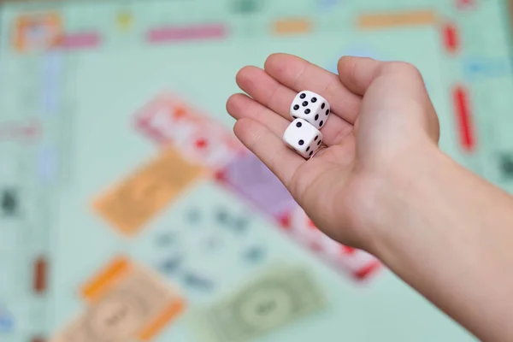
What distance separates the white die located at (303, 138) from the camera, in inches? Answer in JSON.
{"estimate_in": 16.1}
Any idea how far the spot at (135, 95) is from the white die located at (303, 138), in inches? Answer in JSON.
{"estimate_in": 8.5}
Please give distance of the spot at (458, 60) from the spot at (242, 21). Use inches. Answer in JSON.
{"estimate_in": 6.2}
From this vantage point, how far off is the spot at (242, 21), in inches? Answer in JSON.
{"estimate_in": 24.0}
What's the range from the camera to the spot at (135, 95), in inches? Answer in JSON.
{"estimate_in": 23.2}
